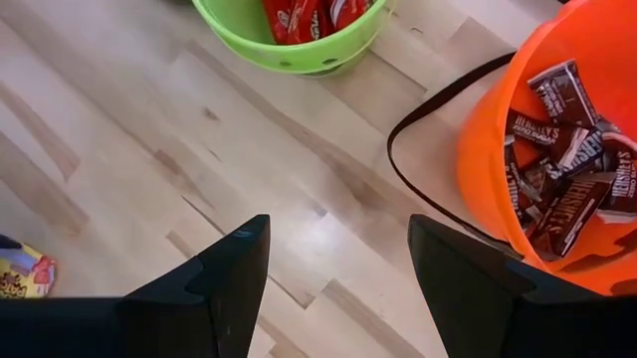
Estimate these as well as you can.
which way sideways does the orange bucket at (589, 35) need to go in the picture to line up with the gripper?
Left.
Which vertical direction in the image should the gripper move in to avoid contact with the dark brown candy bar at (555, 85)?
Down.
State which way the dark brown candy bar at (555, 85) must move sideways for it to be horizontally centred in the photo.
Left.
